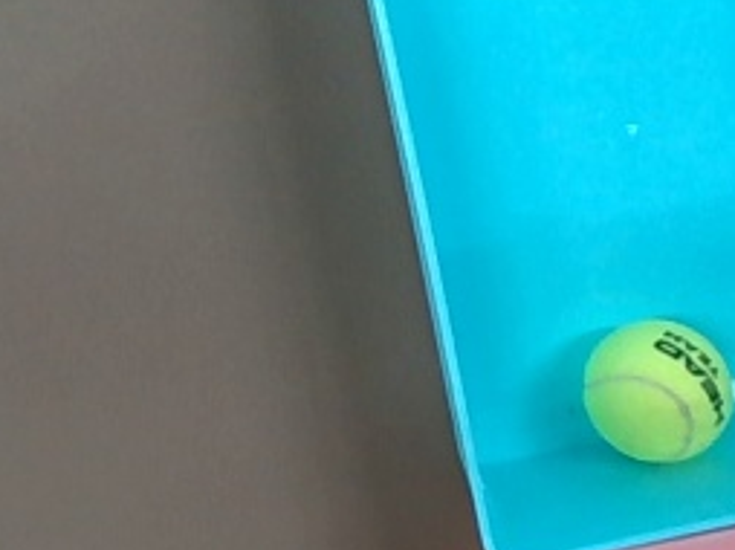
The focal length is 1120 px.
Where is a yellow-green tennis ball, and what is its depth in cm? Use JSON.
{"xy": [658, 380], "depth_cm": 50.4}
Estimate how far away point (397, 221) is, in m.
0.550
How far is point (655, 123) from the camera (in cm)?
54.4
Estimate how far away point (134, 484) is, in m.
0.572
